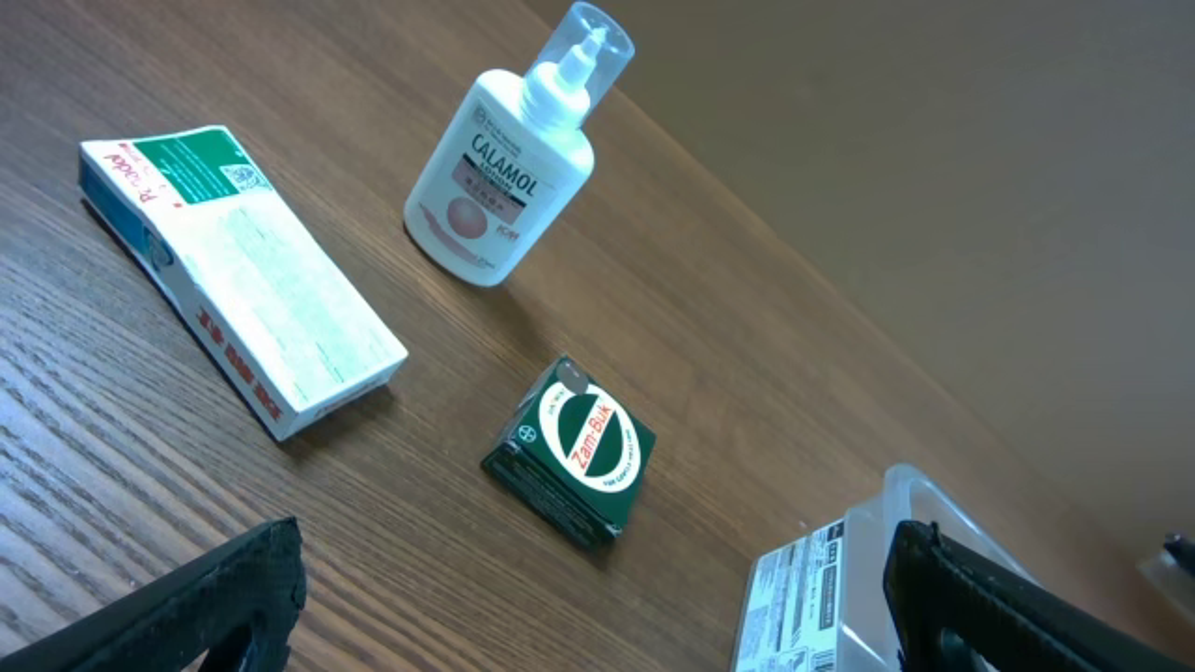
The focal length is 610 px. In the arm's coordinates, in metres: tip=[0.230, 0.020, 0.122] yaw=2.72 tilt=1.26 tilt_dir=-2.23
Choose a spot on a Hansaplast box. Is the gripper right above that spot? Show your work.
Hansaplast box: at (570, 456)
Going straight down, the gripper lands: below the image
Gap right in the image ~ 0.066 m
Gap up in the image ~ 0.093 m
Image right, in the arm's axes = (cos(yaw), sin(yaw)) = (cos(2.72), sin(2.72)) = (-0.912, 0.409)
Image up, in the arm's axes = (-sin(yaw), cos(yaw)) = (-0.409, -0.912)
Move = gap right * image right + gap up * image up = 0.066 * (-0.912, 0.409) + 0.093 * (-0.409, -0.912) = (-0.098, -0.058) m
New position = tip + move = (0.230, 0.020) + (-0.098, -0.058) = (0.132, -0.038) m
Length of the move = sqrt((-0.098)**2 + (-0.058)**2) = 0.114 m
Lined up (within 0.02 m)? 0.114 >= 0.02, so no
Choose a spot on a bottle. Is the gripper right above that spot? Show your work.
Bottle: at (508, 168)
Going straight down, the gripper lands: below the image
Gap right in the image ~ -0.001 m
Gap up in the image ~ 0.189 m
Image right, in the arm's axes = (cos(yaw), sin(yaw)) = (cos(2.72), sin(2.72)) = (-0.912, 0.409)
Image up, in the arm's axes = (-sin(yaw), cos(yaw)) = (-0.409, -0.912)
Move = gap right * image right + gap up * image up = -0.001 * (-0.912, 0.409) + 0.189 * (-0.409, -0.912) = (-0.076, -0.173) m
New position = tip + move = (0.230, 0.020) + (-0.076, -0.173) = (0.154, -0.153) m
Length of the move = sqrt((-0.076)**2 + (-0.173)**2) = 0.189 m
Lined up (within 0.02 m)? 0.189 >= 0.02, so no
